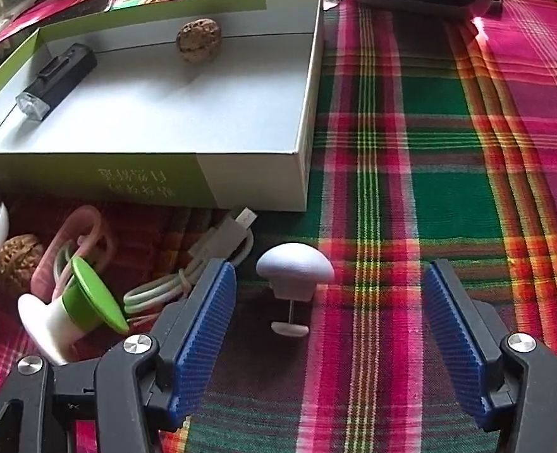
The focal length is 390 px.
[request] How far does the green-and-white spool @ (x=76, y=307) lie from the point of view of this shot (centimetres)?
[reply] 12.2
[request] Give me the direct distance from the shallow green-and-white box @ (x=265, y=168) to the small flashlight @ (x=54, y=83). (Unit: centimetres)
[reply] 19.0
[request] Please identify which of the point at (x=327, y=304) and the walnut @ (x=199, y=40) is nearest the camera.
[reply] point at (x=327, y=304)
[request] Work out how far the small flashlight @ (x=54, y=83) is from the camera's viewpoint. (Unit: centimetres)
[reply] 22.4
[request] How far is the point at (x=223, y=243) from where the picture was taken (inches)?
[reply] 5.6
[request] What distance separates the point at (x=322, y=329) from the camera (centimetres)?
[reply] 13.3
